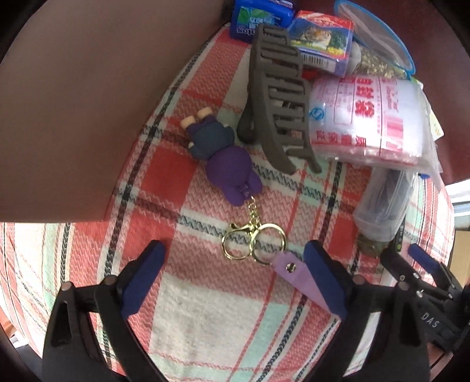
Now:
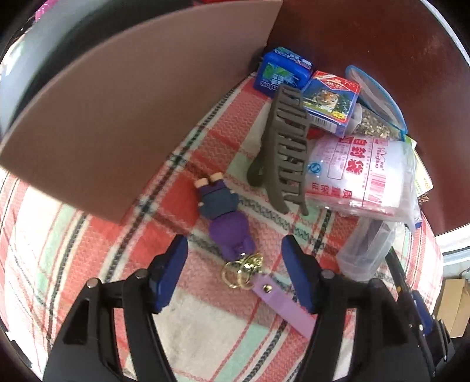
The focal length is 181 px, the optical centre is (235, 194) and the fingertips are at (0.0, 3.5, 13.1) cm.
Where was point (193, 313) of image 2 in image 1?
[202, 303]
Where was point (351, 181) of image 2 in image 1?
[363, 126]
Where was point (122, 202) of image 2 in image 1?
[99, 196]
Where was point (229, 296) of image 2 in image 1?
[239, 278]
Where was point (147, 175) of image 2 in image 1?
[122, 157]
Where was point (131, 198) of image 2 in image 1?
[109, 188]
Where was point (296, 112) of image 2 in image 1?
[285, 50]
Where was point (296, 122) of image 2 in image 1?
[286, 61]
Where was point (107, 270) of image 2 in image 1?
[103, 274]
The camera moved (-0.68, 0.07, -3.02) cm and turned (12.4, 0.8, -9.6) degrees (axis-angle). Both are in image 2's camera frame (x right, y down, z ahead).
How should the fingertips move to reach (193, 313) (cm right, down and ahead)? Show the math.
Same point in image 1: (202, 303)
Lens distortion: too large to triangulate
Depth ~ 13.4 cm
Right of the camera ~ -3.7 cm
Down from the camera ~ 10.7 cm
From the fingertips = (right, down, depth) - fingertips = (-3.7, 10.7, 13.4) - (0.0, 3.5, 13.1) = (-3.7, 7.2, 0.3) cm
If I closed now, would that point be between the fingertips? no
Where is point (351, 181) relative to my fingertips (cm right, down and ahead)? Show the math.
Same point in image 1: (363, 126)
Lens distortion: too large to triangulate
Depth ~ 13.3 cm
Right of the camera ~ 10.1 cm
Down from the camera ~ -1.1 cm
From the fingertips = (right, down, depth) - fingertips = (10.1, -1.1, 13.3) - (0.0, 3.5, 13.1) = (10.1, -4.6, 0.2) cm
If I closed now, would that point be between the fingertips? no
